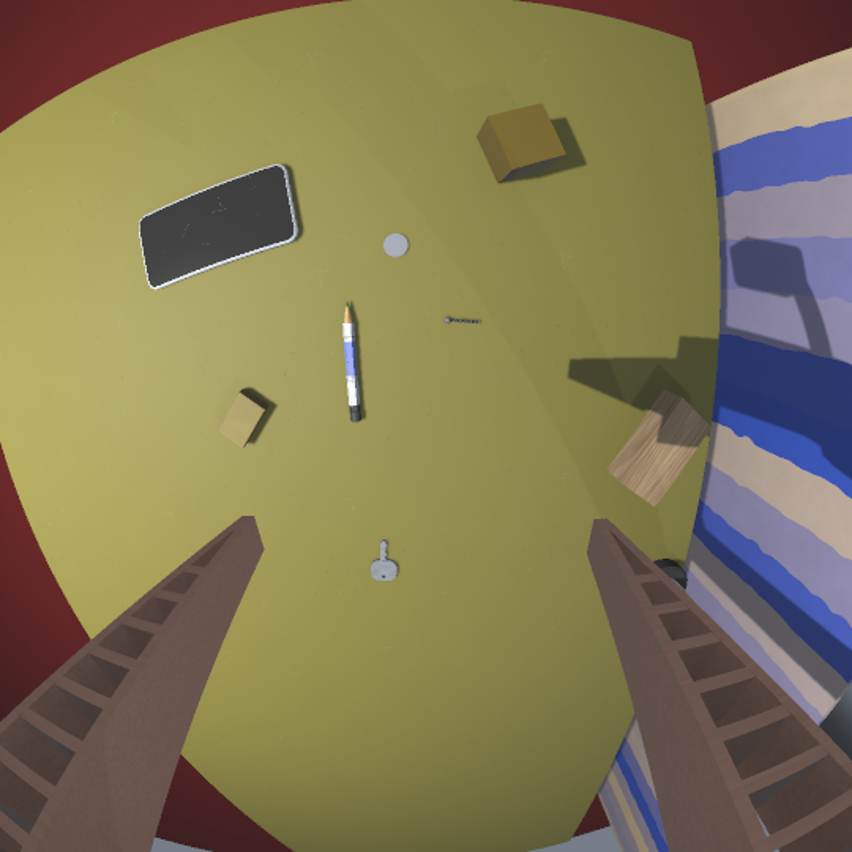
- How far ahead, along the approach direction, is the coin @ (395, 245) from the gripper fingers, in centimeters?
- 24.3 cm
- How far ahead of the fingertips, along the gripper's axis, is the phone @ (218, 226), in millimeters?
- 220 mm
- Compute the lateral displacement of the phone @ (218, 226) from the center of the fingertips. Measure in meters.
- Left 0.177 m
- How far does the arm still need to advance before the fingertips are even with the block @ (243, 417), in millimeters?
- 203 mm
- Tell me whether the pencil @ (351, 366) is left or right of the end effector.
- Left
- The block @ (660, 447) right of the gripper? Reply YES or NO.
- YES
